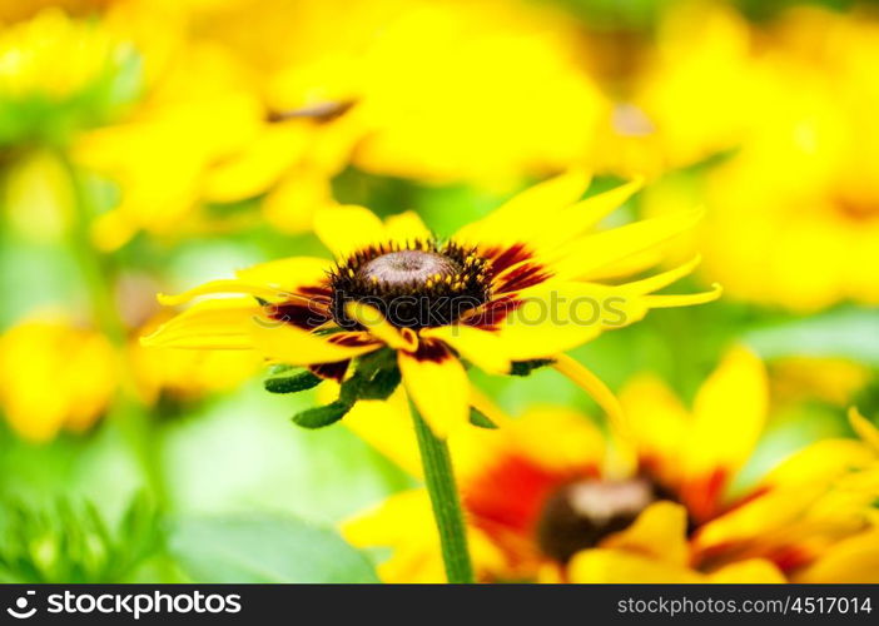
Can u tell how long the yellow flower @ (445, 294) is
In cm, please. about 7.5 centimetres
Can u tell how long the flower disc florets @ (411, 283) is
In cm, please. about 2.2 centimetres
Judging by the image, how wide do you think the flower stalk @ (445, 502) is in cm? about 0.4 centimetres
